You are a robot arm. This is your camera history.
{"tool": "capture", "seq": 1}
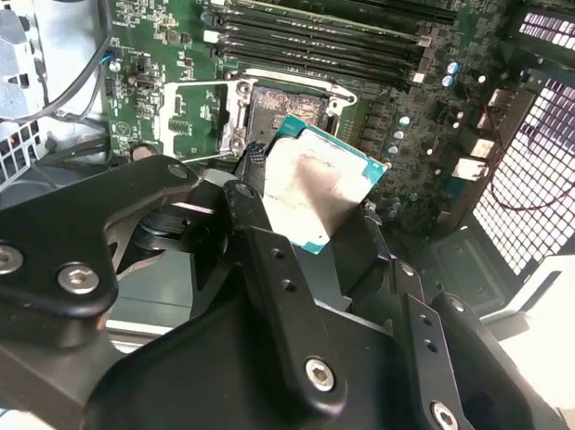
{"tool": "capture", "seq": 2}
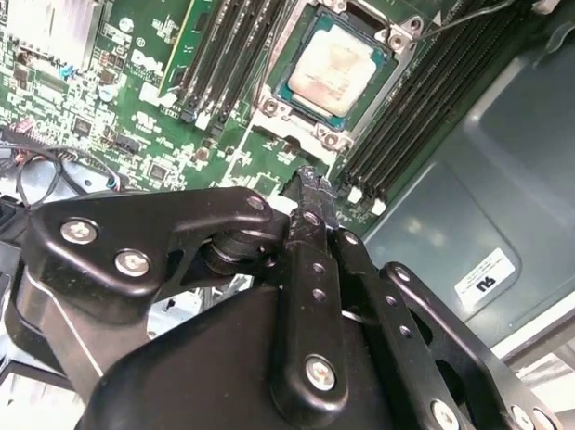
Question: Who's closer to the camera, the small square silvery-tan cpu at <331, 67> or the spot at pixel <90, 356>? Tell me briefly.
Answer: The spot at pixel <90, 356>, by the look of it.

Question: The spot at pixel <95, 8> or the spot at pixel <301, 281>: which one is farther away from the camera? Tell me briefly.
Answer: The spot at pixel <95, 8> is farther.

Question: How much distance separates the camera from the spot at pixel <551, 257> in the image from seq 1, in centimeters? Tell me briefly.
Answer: Roughly 20.3 centimetres from the viewpoint.

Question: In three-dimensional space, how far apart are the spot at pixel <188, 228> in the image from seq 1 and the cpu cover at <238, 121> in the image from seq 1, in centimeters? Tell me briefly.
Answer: approx 20.3 centimetres

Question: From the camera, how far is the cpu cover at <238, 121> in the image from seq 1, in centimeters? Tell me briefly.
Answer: That's 29.1 centimetres.

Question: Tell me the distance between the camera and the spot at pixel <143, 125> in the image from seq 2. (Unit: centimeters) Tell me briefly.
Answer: Maybe 25.1 centimetres.

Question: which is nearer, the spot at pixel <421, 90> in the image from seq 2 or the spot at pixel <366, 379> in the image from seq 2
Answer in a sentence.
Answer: The spot at pixel <366, 379> in the image from seq 2 is nearer.

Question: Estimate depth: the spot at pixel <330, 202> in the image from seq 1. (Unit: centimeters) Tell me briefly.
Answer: I'd estimate 14.8 centimetres.

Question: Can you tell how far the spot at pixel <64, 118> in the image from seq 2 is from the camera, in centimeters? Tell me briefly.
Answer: Looks like 24.8 centimetres.

